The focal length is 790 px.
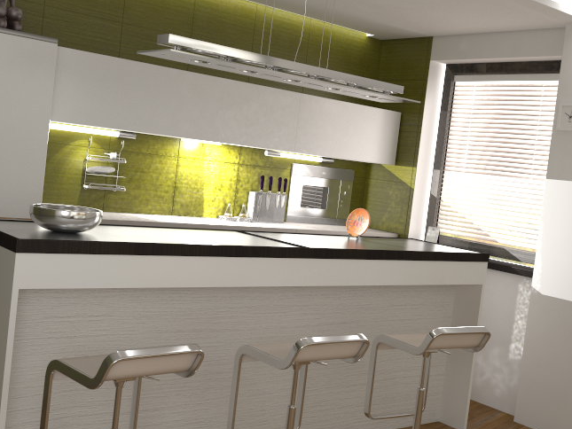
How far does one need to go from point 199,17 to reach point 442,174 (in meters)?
2.28

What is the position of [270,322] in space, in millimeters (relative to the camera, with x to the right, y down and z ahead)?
(-83, 564, 4125)

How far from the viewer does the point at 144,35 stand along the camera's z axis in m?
5.24

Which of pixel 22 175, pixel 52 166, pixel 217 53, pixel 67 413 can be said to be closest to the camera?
pixel 67 413

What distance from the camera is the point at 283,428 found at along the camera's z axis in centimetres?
428

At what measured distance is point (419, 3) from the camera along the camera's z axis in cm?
505

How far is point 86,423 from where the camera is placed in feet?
11.6

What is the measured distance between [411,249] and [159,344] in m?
1.63

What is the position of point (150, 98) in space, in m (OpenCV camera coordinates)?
(-0.85, -0.73, 4.96)

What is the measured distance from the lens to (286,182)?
5933 millimetres

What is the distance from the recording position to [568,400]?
16.3ft

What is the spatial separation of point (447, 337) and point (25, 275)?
195cm

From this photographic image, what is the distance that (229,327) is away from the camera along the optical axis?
3.97 meters

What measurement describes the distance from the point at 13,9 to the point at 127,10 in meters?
0.88

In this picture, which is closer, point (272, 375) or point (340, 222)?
point (272, 375)

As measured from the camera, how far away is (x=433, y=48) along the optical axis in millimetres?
6144

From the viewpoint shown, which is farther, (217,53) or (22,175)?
(22,175)

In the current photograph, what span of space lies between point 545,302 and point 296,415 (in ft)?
7.20

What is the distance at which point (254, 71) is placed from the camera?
3.96 m

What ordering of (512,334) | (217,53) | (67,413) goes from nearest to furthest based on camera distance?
(67,413), (217,53), (512,334)

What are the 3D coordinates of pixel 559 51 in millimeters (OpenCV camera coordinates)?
(1845, -1099, 5263)

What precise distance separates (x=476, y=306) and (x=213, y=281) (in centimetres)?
200

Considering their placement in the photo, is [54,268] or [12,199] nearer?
[54,268]
